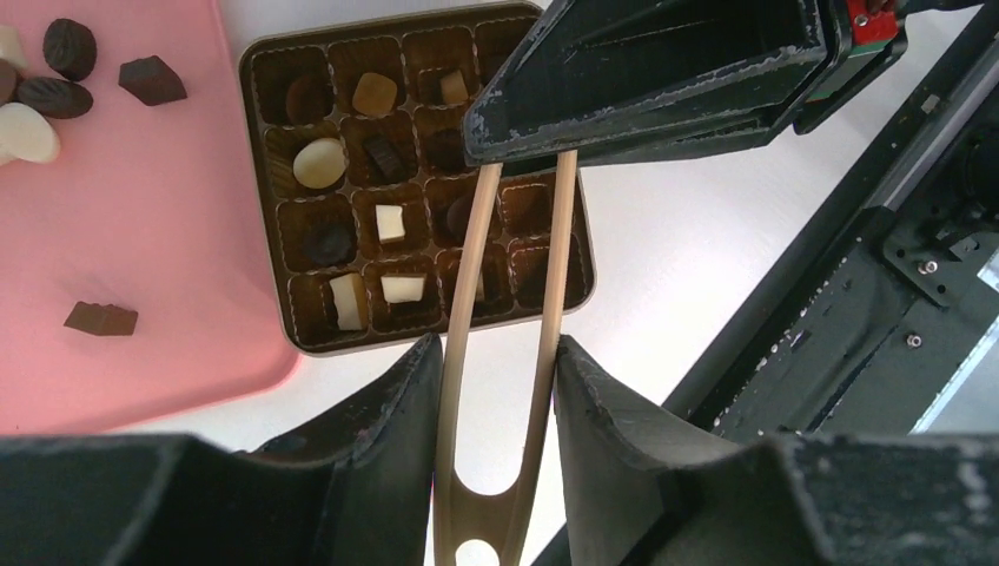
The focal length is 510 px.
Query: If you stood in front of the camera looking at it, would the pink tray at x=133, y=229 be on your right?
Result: yes
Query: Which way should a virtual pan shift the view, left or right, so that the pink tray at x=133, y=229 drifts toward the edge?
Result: right
